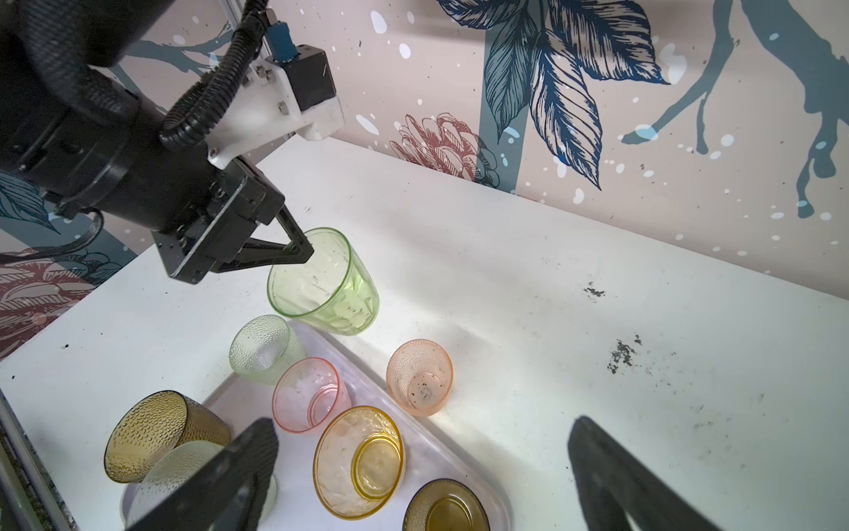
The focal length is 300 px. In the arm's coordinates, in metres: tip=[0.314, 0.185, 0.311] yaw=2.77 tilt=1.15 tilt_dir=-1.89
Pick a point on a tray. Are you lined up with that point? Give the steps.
Tray: pixel (240, 401)
Where the gripper would land, going straight down: (445, 488)
Error right in the image ≈ -0.275 m
Error up in the image ≈ 0.098 m
Image right, in the arm's axes = (cos(yaw), sin(yaw)) = (cos(2.77), sin(2.77)) = (-0.932, 0.363)
Image up, in the arm's axes = (-sin(yaw), cos(yaw)) = (-0.363, -0.932)
Move = error right × image right + error up × image up = -0.275 × (-0.932, 0.363) + 0.098 × (-0.363, -0.932) = (0.221, -0.191) m
New position = tip + move = (0.314, 0.185) + (0.221, -0.191) = (0.535, -0.006) m
Distance to move = √(0.221² + (-0.191)²) = 0.292 m
Lined up (within 0.02 m)? 0.292 ≥ 0.02, so no
